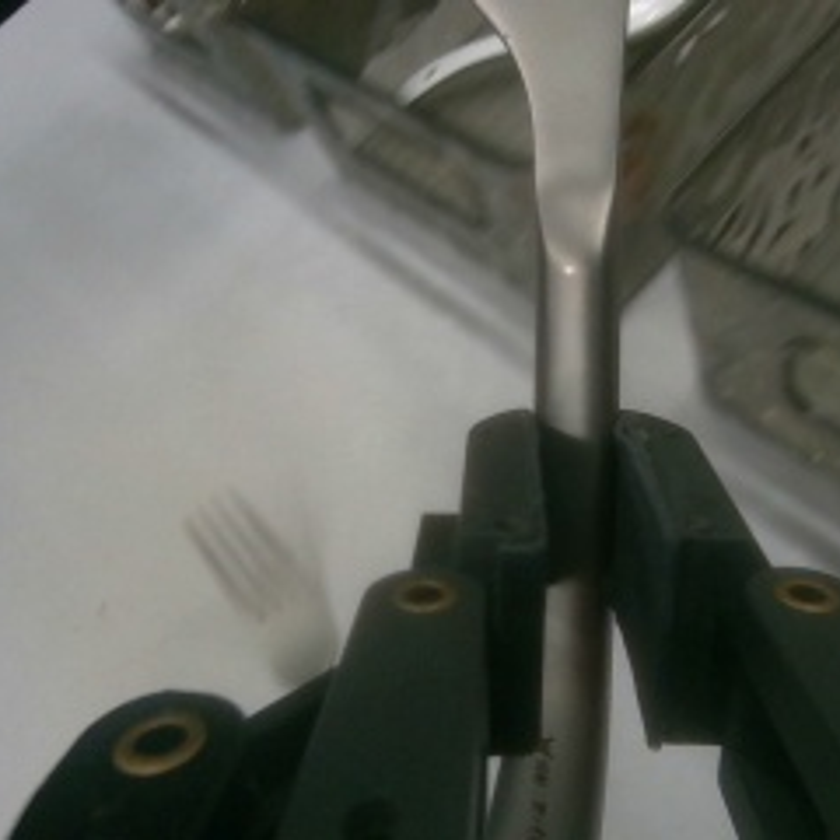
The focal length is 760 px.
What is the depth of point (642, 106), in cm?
19.0
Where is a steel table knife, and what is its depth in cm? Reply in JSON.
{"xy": [575, 351], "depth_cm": 8.4}
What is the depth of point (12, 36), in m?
0.462
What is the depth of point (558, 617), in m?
0.090
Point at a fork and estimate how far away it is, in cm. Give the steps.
Pixel: (253, 572)
Endpoints: (237, 604), (305, 561)
Size in pixels = sqrt((305 - 237)**2 + (604 - 561)**2) = 80 px
True size ~ 2.6 cm
Depth = focal length * true size / size in pixels = 760 * 2.6 / 80 = 24.7 cm
